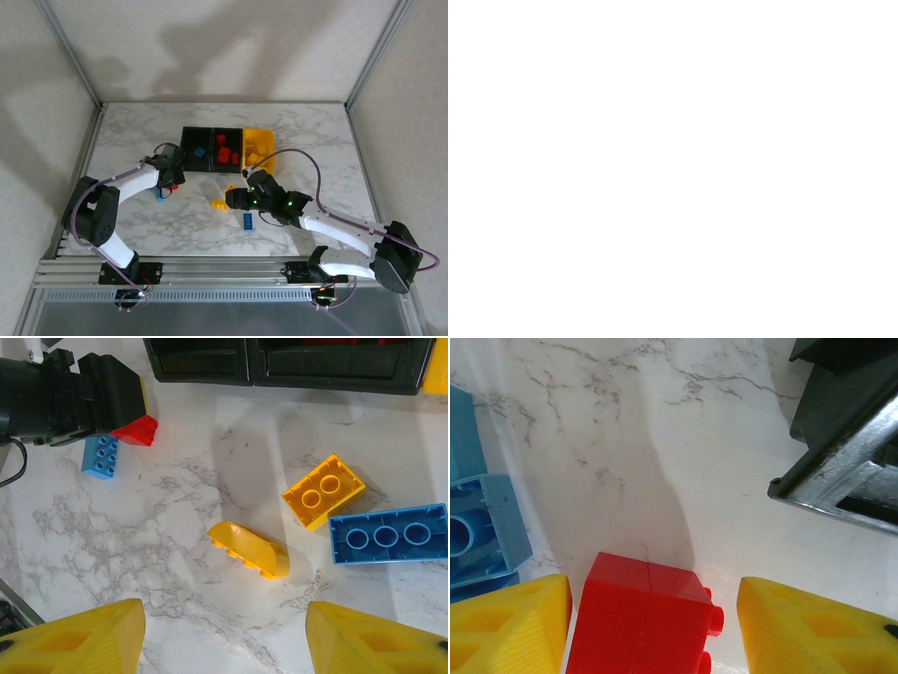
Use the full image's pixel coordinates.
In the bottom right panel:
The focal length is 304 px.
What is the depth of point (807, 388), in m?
0.111
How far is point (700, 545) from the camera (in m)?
0.118
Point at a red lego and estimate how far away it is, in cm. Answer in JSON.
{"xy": [637, 622], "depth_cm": 8.7}
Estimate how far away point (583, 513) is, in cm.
11.5
